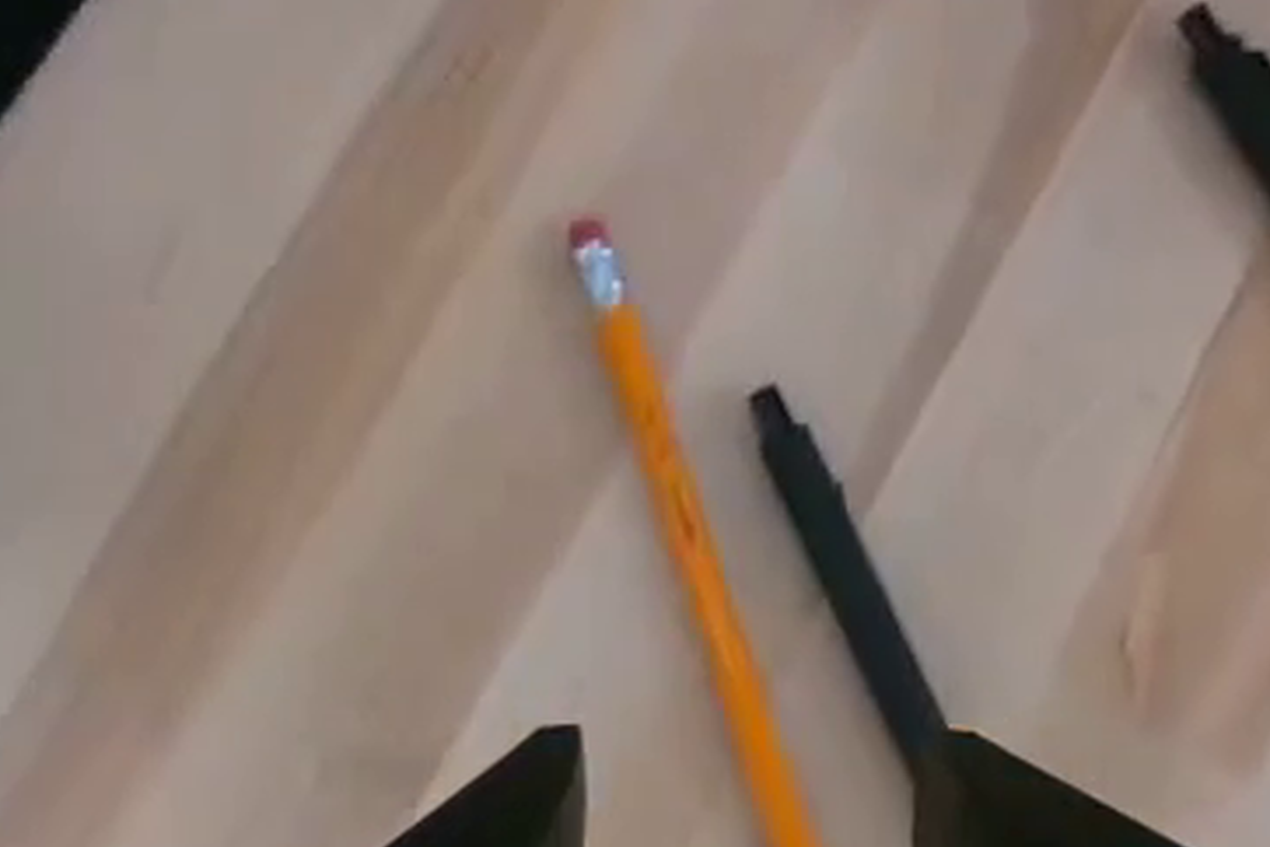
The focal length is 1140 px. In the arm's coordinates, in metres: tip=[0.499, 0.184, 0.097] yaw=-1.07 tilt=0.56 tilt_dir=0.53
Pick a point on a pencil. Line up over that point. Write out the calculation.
Pencil: at (774, 789)
Where the gripper would land: (733, 797)
Error right in the image: about 0.007 m
Error up in the image: about 0.002 m
Image right, in the arm's axes = (cos(yaw), sin(yaw)) = (cos(-1.07), sin(-1.07)) = (0.480, -0.877)
Image up, in the arm's axes = (-sin(yaw), cos(yaw)) = (0.877, 0.480)
Move = error right * image right + error up * image up = 0.007 * (0.480, -0.877) + 0.002 * (0.877, 0.480) = (0.005, -0.005) m
Goal = tip + move = (0.499, 0.184) + (0.005, -0.005) = (0.504, 0.179) m
Length of the move = sqrt(0.005^2 + (-0.005)^2) = 0.007 m
Lined up before the move (within 0.02 m)? 0.007 < 0.02, so yes
